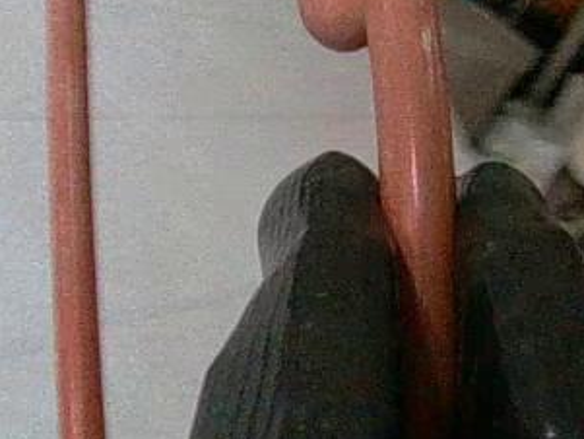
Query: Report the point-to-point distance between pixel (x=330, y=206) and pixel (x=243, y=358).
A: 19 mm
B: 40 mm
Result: A
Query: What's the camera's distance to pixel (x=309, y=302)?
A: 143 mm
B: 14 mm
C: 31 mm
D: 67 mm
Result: D
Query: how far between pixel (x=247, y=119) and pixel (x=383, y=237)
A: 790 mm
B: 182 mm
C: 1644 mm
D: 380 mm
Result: D
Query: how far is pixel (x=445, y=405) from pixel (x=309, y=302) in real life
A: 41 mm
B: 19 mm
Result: B
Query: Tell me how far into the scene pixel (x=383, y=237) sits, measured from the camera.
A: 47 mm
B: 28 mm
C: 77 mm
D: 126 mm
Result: C
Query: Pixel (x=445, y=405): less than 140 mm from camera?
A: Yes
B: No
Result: A
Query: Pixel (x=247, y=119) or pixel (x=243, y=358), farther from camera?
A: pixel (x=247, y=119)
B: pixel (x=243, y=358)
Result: A
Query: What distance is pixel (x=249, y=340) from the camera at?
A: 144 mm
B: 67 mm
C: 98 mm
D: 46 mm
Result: B
